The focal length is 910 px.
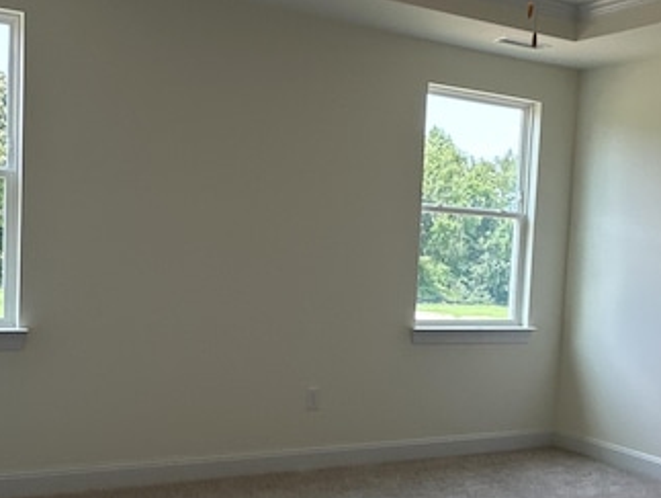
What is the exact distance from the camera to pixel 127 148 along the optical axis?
4.56m

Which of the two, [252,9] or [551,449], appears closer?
[252,9]

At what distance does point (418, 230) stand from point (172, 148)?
1.52 m

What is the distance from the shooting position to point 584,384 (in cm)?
568

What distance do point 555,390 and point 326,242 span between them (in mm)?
1959

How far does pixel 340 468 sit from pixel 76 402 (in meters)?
1.48

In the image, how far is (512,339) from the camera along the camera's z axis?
18.7 ft

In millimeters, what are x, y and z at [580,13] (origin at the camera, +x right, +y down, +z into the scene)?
(1374, -1288, 5034)

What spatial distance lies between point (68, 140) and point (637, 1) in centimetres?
290

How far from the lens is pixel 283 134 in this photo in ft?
16.2

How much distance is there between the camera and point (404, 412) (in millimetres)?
5347

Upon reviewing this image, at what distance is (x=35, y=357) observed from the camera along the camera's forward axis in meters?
4.40

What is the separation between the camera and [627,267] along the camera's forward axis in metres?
5.43

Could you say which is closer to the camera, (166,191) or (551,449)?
(166,191)

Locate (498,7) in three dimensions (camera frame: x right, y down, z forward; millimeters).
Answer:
(882, -1256, 4832)

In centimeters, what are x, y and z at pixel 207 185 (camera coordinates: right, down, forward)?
(-61, -31, 475)

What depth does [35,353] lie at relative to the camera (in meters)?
4.39

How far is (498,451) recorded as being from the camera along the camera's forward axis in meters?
5.62

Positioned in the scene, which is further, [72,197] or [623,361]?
[623,361]

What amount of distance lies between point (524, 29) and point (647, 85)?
3.13 feet

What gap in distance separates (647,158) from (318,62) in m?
2.01
